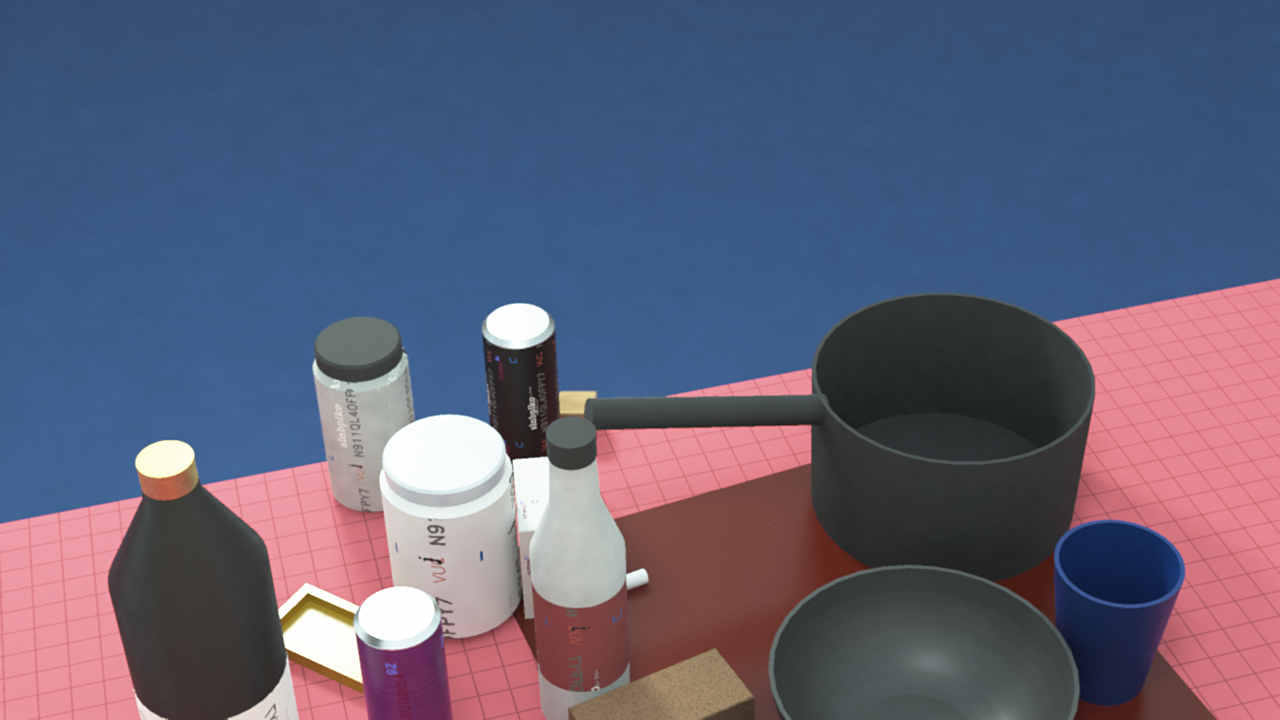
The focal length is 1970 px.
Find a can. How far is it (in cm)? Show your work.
Location: (521, 378)
Opposite edges: (487, 393), (557, 388)
Span in the image = sqrt((557 - 487)^2 + (393 - 388)^2) = 70 px
Real span: about 5.1 cm
Depth = focal length * real span / span in the image = 1970 * 5.1 / 70 = 143.5 cm
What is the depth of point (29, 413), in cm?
287.0
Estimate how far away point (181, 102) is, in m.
3.588
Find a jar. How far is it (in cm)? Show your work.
Location: (360, 404)
Opposite edges: (354, 317), (378, 511)
Span in the image = sqrt((378 - 354)^2 + (511 - 317)^2) = 195 px
Real span: about 14.8 cm
Depth = focal length * real span / span in the image = 1970 * 14.8 / 195 = 149.5 cm
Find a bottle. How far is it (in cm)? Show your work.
Location: (577, 578)
Opposite edges: (531, 570), (625, 564)
Span in the image = sqrt((625 - 531)^2 + (570 - 564)^2) = 94 px
Real span: about 5.8 cm
Depth = focal length * real span / span in the image = 1970 * 5.8 / 94 = 121.6 cm
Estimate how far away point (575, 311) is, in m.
3.044
